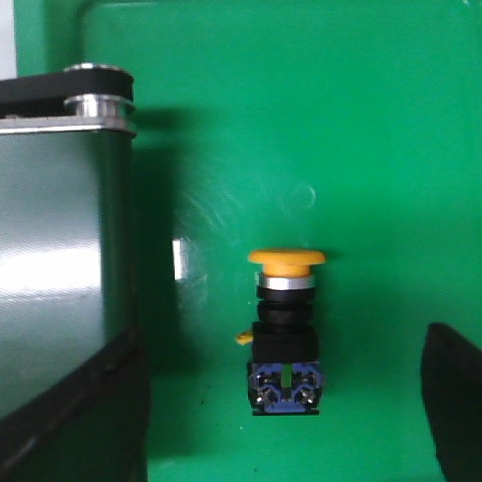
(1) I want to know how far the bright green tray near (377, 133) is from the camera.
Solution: 11.1 in
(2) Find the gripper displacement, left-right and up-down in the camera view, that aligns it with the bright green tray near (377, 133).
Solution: right: 1.9 in / up: 0.9 in
